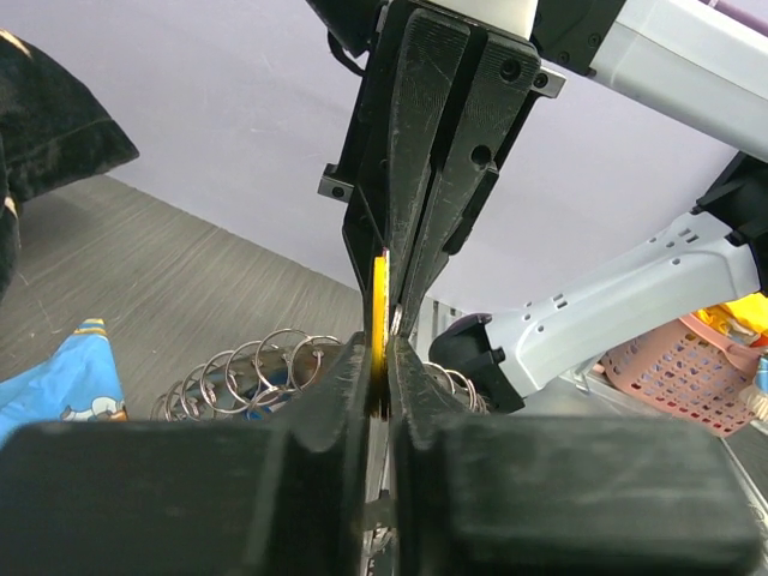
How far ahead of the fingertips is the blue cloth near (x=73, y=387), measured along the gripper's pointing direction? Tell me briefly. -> The blue cloth near (x=73, y=387): 9.0 cm.
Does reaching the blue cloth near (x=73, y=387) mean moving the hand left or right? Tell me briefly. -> Left, I think.
